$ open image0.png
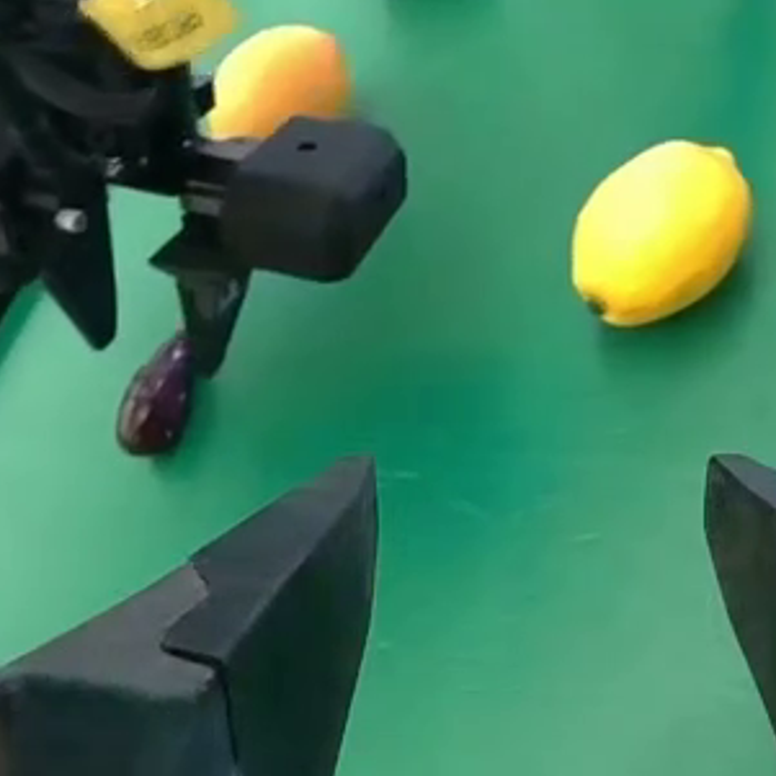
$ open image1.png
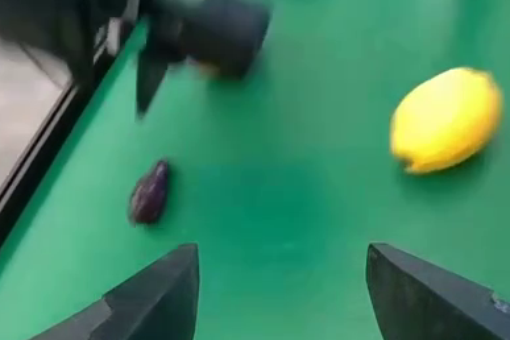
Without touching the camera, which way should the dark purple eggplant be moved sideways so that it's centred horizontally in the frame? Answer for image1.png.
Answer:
right
